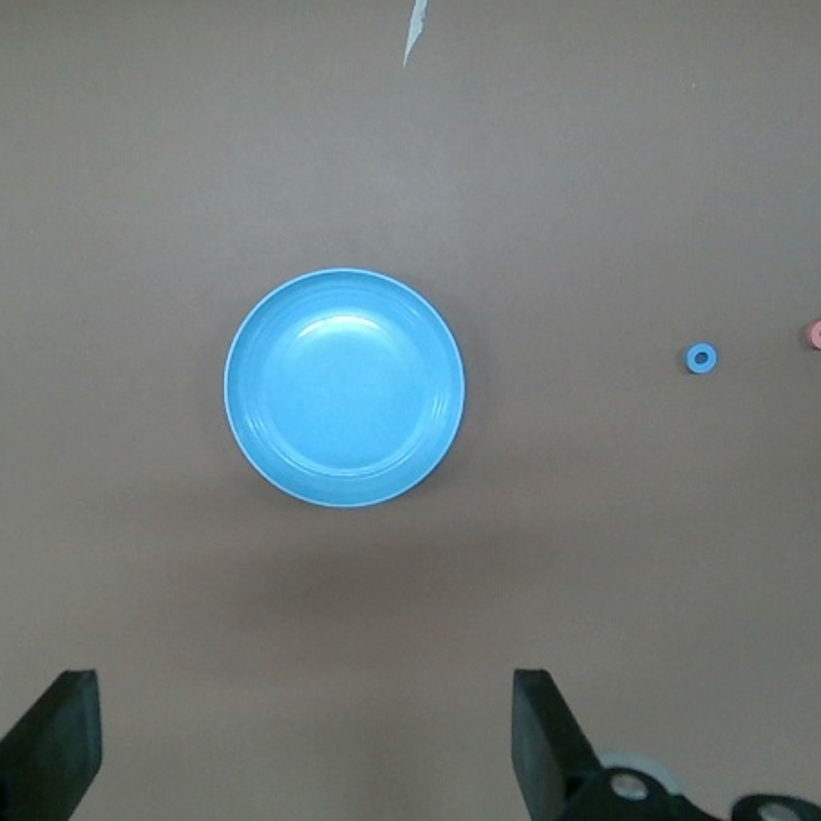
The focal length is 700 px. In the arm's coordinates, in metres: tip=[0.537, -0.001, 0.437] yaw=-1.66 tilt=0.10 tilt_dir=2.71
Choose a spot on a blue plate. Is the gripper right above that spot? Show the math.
Blue plate: pixel (344, 371)
Going straight down, the gripper lands at: (358, 399)
Error right in the image ≈ -0.011 m
Error up in the image ≈ 0.023 m
Image right, in the arm's axes = (cos(yaw), sin(yaw)) = (cos(-1.66), sin(-1.66)) = (-0.089, -0.996)
Image up, in the arm's axes = (-sin(yaw), cos(yaw)) = (0.996, -0.089)
Move = error right · image right + error up · image up = -0.011 · (-0.089, -0.996) + 0.023 · (0.996, -0.089) = (0.024, 0.009) m
New position = tip + move = (0.537, -0.001) + (0.024, 0.009) = (0.561, 0.008) m
Distance to move = √(0.024² + 0.009²) = 0.026 m
Lined up (within 0.02 m)? 0.026 ≥ 0.02, so no
